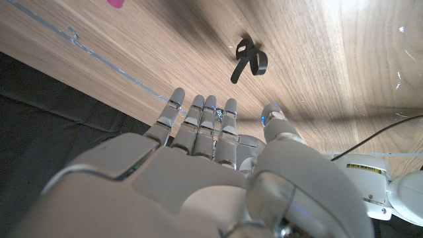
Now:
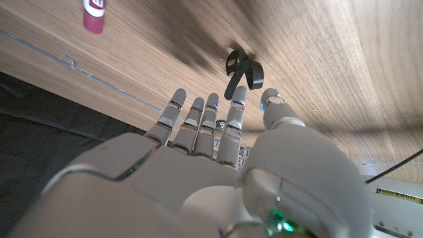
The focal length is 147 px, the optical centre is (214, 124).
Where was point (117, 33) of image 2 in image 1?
[135, 10]
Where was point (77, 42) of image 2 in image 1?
[87, 15]
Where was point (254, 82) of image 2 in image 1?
[259, 68]
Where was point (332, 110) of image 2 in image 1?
[315, 101]
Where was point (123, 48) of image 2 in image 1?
[136, 26]
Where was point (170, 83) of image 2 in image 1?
[175, 67]
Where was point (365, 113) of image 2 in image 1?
[340, 105]
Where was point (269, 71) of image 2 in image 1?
[270, 61]
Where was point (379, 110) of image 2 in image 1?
[351, 102]
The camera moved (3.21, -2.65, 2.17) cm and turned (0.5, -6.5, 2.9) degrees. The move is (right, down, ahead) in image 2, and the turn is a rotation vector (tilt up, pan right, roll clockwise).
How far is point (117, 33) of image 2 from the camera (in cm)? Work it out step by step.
In image 1: (135, 10)
Lens distortion: small, but non-square pixels can throw off triangulation
Depth by eye ≈ 18.3 cm
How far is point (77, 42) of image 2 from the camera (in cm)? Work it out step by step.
In image 1: (87, 15)
Lens distortion: small, but non-square pixels can throw off triangulation
Depth by eye ≈ 21.5 cm
